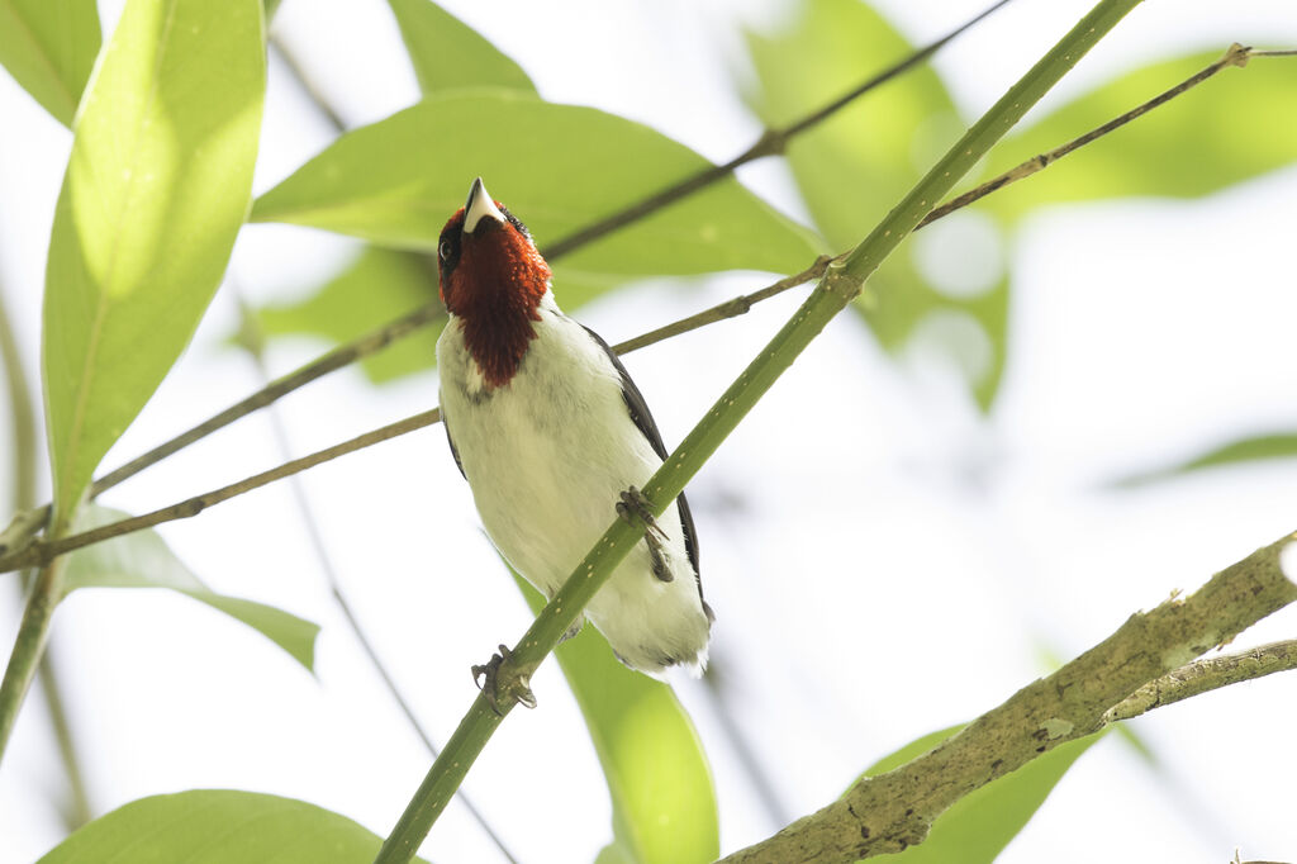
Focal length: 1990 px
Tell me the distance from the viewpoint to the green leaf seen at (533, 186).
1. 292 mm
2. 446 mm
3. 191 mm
2
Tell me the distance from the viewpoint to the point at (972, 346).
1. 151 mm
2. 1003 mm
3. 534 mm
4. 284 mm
3
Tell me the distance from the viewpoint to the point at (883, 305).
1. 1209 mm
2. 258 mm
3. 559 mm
3
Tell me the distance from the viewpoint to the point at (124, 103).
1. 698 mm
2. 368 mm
2
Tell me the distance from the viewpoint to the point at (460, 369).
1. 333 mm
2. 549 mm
2
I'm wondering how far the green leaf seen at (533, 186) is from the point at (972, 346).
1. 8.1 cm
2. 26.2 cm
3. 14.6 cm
3
